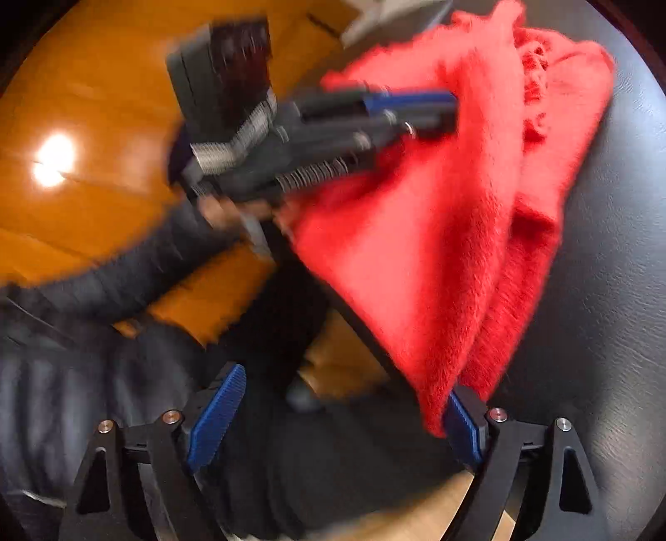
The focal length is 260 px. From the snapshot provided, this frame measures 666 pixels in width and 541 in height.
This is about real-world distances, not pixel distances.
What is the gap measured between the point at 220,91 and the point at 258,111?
2.6 cm

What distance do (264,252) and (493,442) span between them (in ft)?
0.75

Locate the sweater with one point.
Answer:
(458,208)

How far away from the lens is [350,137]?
106mm

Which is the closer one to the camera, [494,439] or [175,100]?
[494,439]

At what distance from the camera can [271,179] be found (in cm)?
11.6

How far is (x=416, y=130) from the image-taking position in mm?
108

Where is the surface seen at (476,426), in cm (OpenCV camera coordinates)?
(4.7, 4.4, 6.5)

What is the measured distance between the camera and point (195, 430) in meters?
0.07

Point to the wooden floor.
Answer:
(83,104)

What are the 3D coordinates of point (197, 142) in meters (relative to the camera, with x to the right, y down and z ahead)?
(-0.072, -0.078, 0.105)

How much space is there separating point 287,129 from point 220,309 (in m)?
1.30

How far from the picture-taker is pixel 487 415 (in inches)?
2.72

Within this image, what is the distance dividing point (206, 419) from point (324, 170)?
0.12 metres

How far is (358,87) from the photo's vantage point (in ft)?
0.45

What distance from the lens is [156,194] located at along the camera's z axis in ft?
2.96

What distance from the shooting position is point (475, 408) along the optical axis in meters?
0.07

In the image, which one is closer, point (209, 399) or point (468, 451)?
point (468, 451)

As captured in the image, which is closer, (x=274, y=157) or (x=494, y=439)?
(x=494, y=439)
